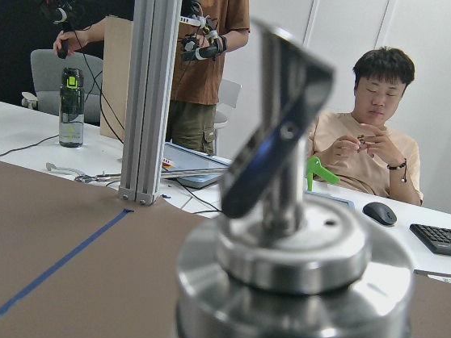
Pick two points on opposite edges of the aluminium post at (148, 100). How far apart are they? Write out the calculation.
True size ≈ 6.4 cm
Edges: (128, 99), (169, 103)
Apparent size = √((169 − 128)² + (103 − 99)²) = 41 px
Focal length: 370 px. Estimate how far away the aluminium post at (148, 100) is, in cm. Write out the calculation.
Distance = focal length × true size ÷ apparent size = 370 × 6.4 ÷ 41 = 57.8 cm
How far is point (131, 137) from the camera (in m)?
0.614
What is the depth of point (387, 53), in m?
1.328
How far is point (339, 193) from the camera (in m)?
1.216
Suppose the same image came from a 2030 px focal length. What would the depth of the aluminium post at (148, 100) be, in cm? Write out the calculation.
Distance = focal length × true size ÷ apparent size = 2030 × 6.4 ÷ 41 = 316.9 cm
